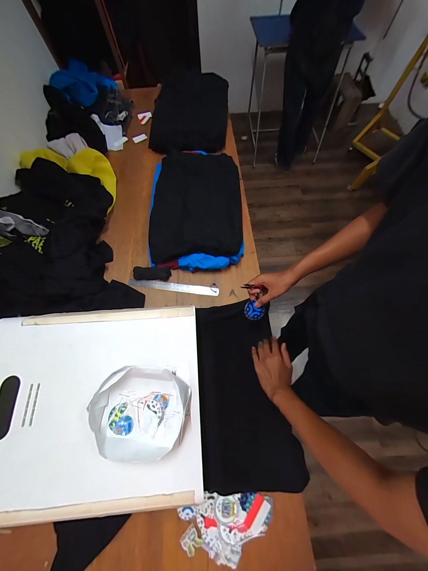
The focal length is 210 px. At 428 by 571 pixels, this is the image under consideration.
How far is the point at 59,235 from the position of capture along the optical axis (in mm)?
701

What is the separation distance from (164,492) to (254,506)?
26.4cm

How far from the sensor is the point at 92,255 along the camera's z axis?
0.73 meters

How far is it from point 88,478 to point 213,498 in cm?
30.1

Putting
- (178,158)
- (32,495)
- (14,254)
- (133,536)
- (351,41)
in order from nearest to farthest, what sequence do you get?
1. (32,495)
2. (133,536)
3. (14,254)
4. (178,158)
5. (351,41)

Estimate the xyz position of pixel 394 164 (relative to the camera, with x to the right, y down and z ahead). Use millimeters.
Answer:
(269, -181, 308)

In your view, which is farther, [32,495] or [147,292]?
[147,292]

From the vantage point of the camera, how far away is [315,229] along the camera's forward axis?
182.2cm

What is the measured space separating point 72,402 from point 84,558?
0.37 metres

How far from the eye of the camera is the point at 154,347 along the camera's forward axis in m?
0.51

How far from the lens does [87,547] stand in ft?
1.60

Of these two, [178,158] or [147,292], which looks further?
[178,158]

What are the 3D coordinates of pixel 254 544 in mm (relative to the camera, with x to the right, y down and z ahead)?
(96, 608, 486)

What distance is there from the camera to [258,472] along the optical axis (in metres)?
0.51

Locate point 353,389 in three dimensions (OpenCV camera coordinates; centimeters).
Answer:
(26.9, 20.1, 39.9)

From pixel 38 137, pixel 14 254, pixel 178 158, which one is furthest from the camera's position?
pixel 38 137

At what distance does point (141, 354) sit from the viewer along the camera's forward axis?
0.50 m

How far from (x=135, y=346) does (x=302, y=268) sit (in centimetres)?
45.4

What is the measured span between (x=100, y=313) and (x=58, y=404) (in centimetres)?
21.0

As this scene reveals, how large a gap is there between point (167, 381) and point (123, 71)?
1598mm

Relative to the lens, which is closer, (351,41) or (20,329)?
(20,329)

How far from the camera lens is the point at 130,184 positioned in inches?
36.13

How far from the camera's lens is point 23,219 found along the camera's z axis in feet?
2.21
